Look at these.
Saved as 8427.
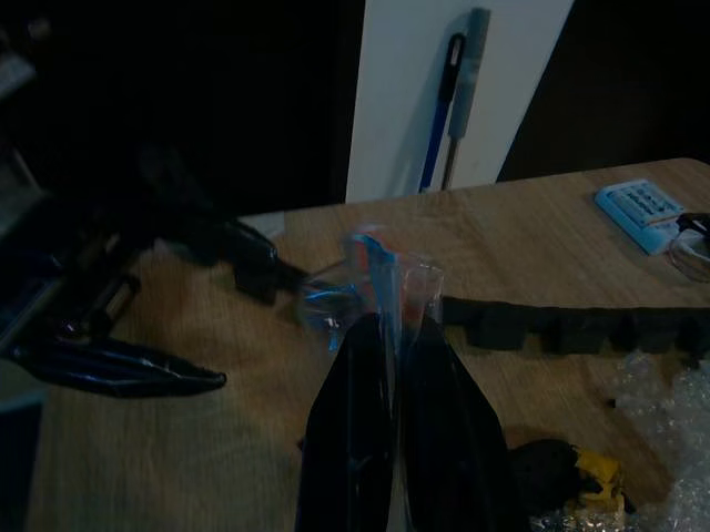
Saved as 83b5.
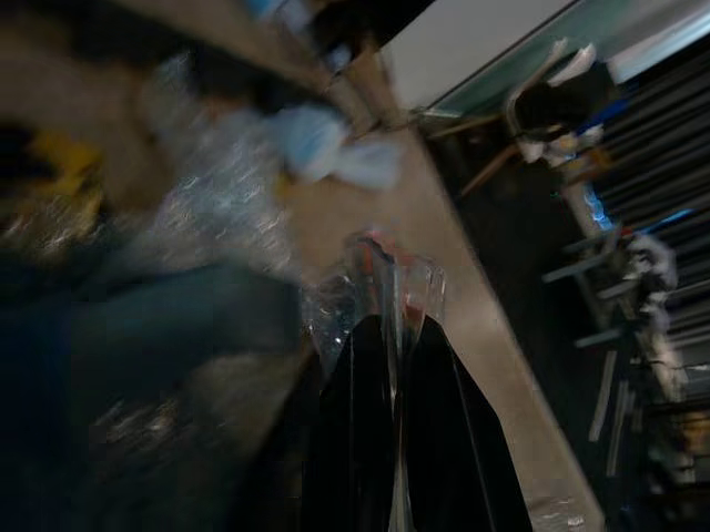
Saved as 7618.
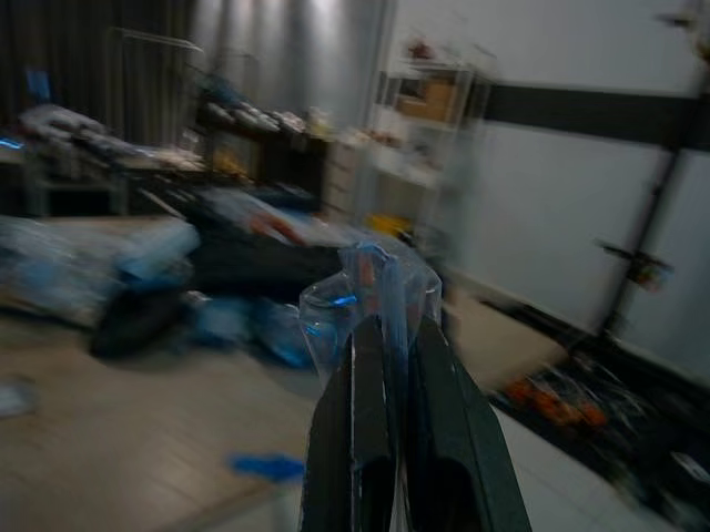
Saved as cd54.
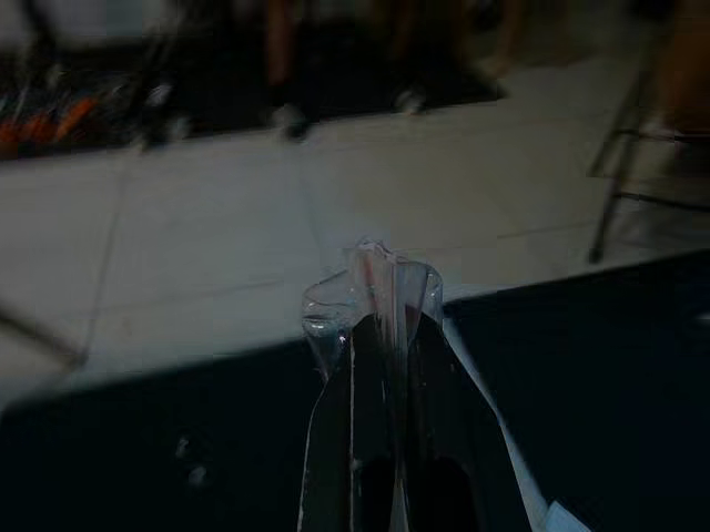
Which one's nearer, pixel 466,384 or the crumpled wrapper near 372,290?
pixel 466,384

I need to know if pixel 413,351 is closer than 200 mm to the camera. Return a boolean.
true

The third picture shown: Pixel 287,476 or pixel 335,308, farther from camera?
pixel 287,476

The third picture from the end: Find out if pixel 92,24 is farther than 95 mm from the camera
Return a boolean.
true

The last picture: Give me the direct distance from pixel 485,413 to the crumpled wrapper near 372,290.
approximately 39 mm

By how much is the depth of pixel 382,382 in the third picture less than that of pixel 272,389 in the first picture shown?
202 mm

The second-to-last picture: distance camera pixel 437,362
approximately 82 mm

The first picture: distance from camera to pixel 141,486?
approximately 236 mm

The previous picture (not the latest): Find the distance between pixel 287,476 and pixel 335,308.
approximately 234 mm

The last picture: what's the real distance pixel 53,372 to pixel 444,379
approximately 1110 mm

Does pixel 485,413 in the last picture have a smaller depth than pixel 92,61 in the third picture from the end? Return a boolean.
true

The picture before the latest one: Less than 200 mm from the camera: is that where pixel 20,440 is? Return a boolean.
false

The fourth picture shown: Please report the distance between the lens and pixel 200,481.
approximately 789 mm

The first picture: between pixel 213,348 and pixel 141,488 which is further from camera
pixel 213,348

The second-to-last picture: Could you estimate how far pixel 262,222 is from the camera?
approximately 633 mm

